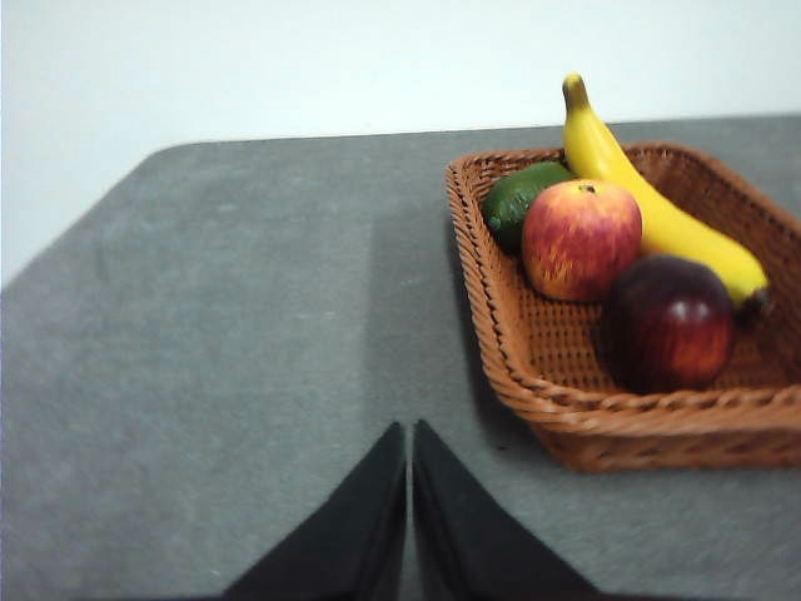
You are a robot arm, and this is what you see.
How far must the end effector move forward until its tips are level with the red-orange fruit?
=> 8.1 inches
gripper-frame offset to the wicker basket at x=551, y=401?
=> Right: 2.0 inches, down: 1.5 inches, forward: 3.2 inches
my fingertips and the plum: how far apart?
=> 6.9 inches
